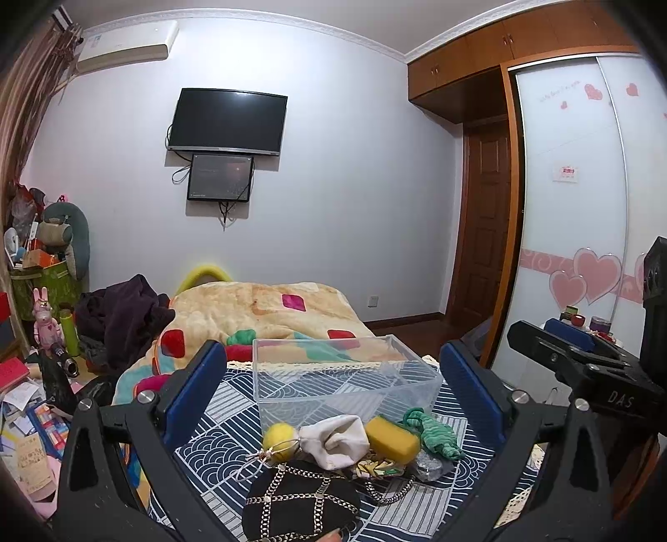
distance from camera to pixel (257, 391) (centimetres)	26
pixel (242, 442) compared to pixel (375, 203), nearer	pixel (242, 442)
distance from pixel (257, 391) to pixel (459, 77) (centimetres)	208
